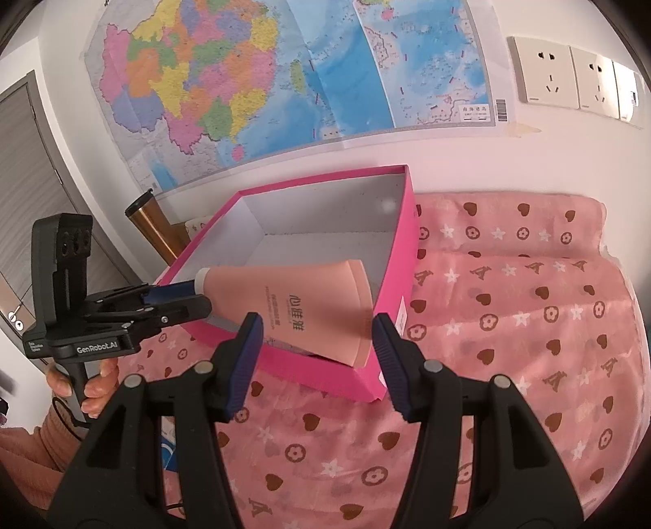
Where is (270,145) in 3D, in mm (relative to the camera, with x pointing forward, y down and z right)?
(371, -178, -72)

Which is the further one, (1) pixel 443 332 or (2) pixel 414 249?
(2) pixel 414 249

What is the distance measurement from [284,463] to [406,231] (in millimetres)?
255

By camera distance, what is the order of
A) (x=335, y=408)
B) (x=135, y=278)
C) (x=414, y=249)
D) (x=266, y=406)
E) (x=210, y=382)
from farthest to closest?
(x=135, y=278)
(x=414, y=249)
(x=266, y=406)
(x=335, y=408)
(x=210, y=382)

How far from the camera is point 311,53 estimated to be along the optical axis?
0.793ft

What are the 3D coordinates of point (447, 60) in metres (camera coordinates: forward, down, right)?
(0.186, -0.218, 0.148)

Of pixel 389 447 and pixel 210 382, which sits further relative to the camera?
pixel 389 447

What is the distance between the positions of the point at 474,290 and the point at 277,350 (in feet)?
0.73

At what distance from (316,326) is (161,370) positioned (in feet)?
1.11

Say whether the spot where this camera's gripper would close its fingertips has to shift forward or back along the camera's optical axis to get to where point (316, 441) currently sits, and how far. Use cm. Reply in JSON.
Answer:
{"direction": "forward", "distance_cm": 5.6}

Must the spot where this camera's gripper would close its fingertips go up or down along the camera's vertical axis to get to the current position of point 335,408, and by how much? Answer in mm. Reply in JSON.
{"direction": "down", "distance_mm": 110}

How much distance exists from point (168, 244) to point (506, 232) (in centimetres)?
65.8

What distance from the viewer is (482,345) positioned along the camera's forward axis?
0.628ft

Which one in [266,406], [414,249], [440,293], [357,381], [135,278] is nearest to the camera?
[357,381]

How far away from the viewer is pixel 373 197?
324 mm

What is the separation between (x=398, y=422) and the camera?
17.4 cm

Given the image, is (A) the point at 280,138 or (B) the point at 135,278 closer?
(A) the point at 280,138

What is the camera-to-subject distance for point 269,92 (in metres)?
0.30

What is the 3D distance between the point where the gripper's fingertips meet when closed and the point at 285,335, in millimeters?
23

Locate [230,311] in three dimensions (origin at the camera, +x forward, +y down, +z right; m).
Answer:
(0.174, 0.041, -0.063)

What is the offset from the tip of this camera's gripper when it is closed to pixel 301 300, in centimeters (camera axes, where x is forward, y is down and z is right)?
(0.0, -1.3, -0.8)

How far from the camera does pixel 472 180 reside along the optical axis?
10.84 inches

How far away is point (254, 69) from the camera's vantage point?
0.28m

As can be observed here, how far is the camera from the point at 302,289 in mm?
128

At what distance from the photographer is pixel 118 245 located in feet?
3.75

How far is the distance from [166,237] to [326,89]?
47.0 cm

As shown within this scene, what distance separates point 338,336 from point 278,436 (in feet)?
0.54
